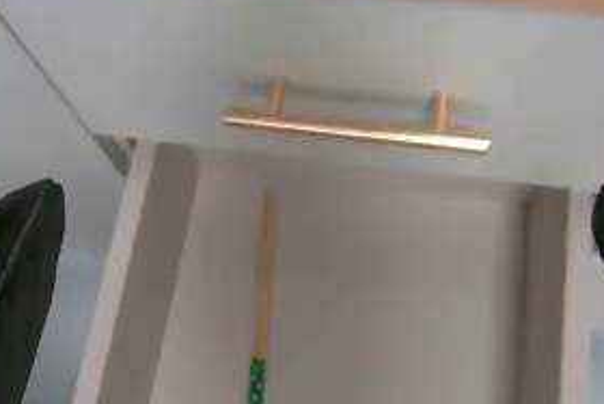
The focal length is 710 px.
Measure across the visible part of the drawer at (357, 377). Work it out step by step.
Physical span ≈ 35.2 cm
Edge pixels: (83, 366), (587, 387)
Span in pixels = sqrt((587 - 83)^2 + (387 - 366)^2) = 504 px
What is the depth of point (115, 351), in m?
0.53
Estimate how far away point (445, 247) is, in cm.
63.1
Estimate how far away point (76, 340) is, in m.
1.04
